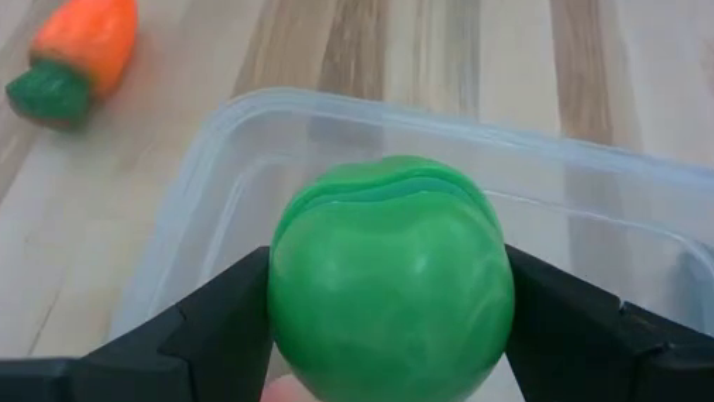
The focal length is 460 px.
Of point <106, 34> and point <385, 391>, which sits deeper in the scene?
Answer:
Point <106, 34>
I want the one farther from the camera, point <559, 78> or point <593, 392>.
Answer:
Point <559, 78>
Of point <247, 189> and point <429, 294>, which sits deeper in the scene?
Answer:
Point <247, 189>
